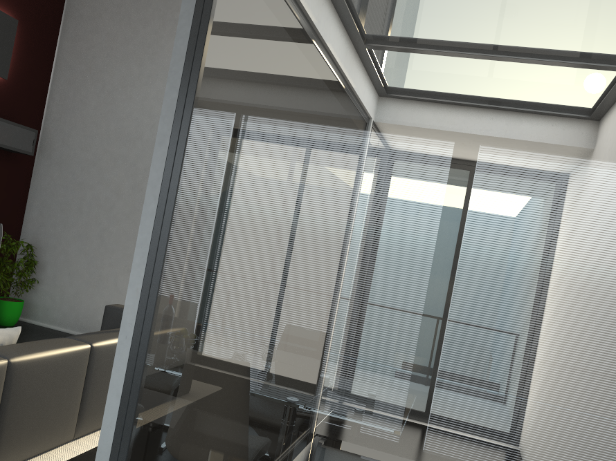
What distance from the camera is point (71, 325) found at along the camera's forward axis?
23.7ft

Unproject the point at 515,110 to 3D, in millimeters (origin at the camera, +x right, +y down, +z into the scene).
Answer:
(580, -334, 1733)

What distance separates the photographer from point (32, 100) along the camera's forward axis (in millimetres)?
7301

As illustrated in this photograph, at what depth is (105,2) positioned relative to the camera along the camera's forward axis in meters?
7.40

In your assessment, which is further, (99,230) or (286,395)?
(99,230)

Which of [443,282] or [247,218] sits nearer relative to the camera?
[443,282]

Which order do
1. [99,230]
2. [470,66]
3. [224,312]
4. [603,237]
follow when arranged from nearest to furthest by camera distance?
[603,237], [470,66], [224,312], [99,230]

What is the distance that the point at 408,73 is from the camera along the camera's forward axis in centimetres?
182

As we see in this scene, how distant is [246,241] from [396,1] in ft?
2.79

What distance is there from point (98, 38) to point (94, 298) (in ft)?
10.3

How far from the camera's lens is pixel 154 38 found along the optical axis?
7201 mm

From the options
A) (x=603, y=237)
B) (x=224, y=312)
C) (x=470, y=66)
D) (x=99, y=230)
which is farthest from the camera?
(x=99, y=230)

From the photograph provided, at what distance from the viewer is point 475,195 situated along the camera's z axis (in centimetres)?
175

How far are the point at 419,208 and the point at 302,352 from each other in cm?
55

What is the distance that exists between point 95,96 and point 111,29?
2.72 feet

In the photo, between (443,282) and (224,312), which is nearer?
(443,282)

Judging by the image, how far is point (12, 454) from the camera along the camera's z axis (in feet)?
11.0

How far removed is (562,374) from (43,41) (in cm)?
733

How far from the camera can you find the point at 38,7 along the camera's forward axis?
713 cm

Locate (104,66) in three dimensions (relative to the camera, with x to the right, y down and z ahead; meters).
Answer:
(-2.45, -1.98, 7.34)

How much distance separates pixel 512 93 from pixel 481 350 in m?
0.72

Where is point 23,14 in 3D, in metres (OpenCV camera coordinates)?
(-3.24, -2.46, 6.94)

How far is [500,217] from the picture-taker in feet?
5.66
